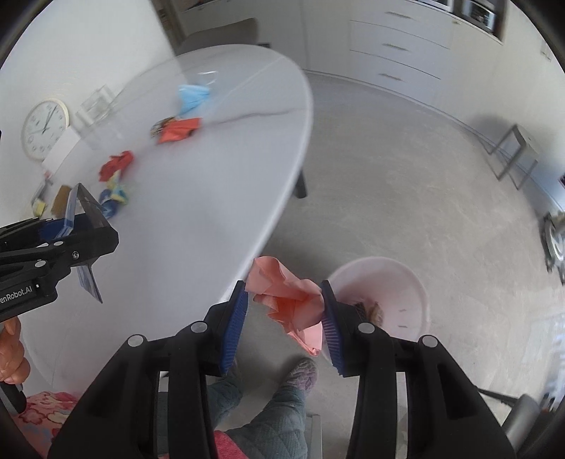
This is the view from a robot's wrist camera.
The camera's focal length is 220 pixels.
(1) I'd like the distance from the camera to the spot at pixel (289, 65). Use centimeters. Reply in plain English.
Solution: Along the camera's viewing axis, the spot at pixel (289, 65) is 40.1 centimeters out.
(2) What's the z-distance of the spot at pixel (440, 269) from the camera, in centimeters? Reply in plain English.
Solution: The spot at pixel (440, 269) has a depth from the camera of 85.7 centimeters.
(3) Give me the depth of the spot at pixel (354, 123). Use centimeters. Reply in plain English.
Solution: Seen from the camera, the spot at pixel (354, 123) lies at a depth of 131.8 centimeters.
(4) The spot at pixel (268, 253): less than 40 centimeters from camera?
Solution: No
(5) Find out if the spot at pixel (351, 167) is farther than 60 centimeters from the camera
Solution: Yes
